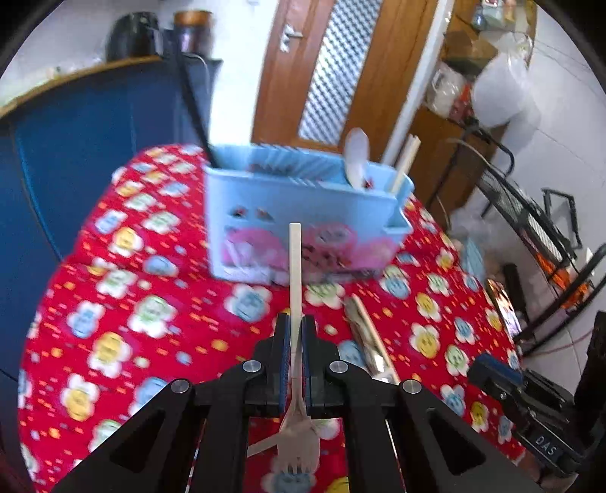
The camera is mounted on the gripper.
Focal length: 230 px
Q: Is the width of the light blue utensil box @ (260, 189) shorter than 9.7in?
A: yes
Q: For a robot that picked up the light blue utensil box @ (260, 189), which way would it carry it to reach the red flowered cloth @ (133, 314), left or right in the frame?
A: left
Q: On the screen, to get to the red flowered cloth @ (133, 314), which vertical direction does the light blue utensil box @ (260, 189) need to take?
A: down
